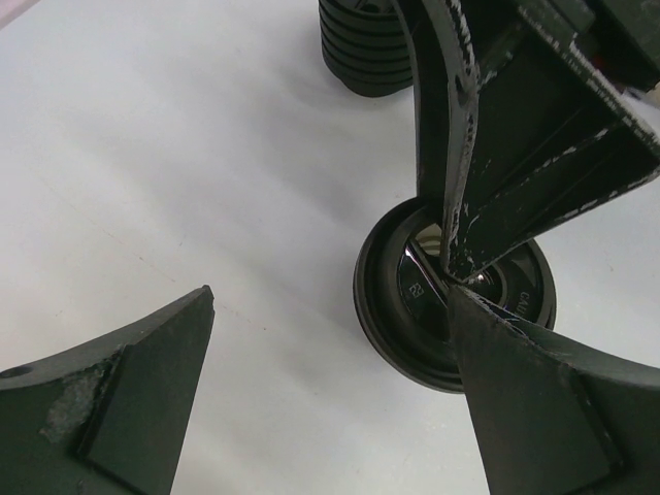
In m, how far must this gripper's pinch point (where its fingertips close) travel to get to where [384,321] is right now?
0.030

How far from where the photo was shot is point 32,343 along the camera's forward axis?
10.38 inches

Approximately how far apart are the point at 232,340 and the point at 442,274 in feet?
0.515

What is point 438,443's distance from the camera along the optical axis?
0.800 feet

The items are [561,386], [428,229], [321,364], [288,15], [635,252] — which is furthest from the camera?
[288,15]

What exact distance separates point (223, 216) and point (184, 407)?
7.41 inches

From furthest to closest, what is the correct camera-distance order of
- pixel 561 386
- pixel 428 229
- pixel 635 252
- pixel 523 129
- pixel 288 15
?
pixel 288 15
pixel 635 252
pixel 428 229
pixel 523 129
pixel 561 386

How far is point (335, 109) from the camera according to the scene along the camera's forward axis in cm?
31.7

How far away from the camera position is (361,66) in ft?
0.937

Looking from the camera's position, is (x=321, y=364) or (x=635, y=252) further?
(x=635, y=252)

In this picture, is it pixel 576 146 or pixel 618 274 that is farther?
pixel 618 274

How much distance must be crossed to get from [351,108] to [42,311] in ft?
0.870

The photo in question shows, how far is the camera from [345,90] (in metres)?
0.323

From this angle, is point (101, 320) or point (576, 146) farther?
point (101, 320)

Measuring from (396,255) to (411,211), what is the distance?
24 millimetres

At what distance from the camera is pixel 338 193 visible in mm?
295

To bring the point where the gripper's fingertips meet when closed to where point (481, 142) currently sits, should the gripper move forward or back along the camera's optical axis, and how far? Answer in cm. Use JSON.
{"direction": "back", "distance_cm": 2.0}

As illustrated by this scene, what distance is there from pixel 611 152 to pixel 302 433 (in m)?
0.216

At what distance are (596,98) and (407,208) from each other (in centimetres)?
8.4

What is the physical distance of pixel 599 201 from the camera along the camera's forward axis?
128 mm

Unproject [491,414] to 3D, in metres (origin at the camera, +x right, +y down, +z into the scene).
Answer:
(0.043, 0.045, 0.109)

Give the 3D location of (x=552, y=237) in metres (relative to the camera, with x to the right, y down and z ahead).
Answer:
(0.155, -0.009, 0.283)

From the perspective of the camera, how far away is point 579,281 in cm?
27.4

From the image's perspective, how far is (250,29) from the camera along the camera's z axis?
0.343 m

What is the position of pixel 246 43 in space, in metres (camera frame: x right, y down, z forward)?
(-0.073, -0.175, 0.339)

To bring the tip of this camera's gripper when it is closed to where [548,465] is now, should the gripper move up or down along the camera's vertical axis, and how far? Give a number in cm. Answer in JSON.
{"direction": "down", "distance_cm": 2.6}

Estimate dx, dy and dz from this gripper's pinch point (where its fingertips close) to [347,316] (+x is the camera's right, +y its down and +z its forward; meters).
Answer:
(0.011, 0.026, 0.119)
